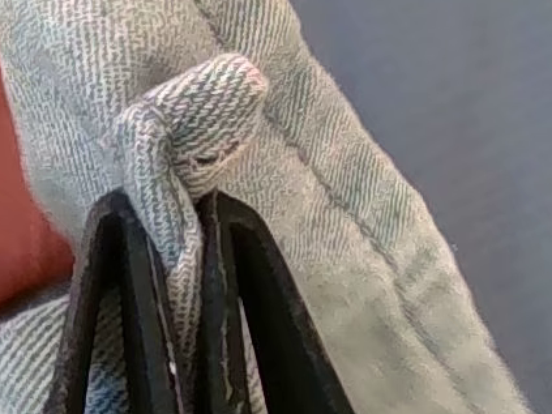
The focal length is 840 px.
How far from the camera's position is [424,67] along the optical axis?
0.276 metres

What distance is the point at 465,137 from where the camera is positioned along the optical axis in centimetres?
27.4

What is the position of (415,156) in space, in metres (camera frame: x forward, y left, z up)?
(0.272, -0.041, 0.016)

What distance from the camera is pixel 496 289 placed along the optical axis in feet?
0.877

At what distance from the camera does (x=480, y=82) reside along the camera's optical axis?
0.908 feet

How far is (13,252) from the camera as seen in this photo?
24.3 centimetres

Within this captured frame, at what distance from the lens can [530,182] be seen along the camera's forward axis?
273mm

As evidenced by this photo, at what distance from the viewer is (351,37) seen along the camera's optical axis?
276 millimetres

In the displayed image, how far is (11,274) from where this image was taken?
24.1 cm

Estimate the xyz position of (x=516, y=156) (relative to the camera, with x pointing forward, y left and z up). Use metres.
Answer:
(0.274, -0.070, 0.015)

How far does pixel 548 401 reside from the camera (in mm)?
264
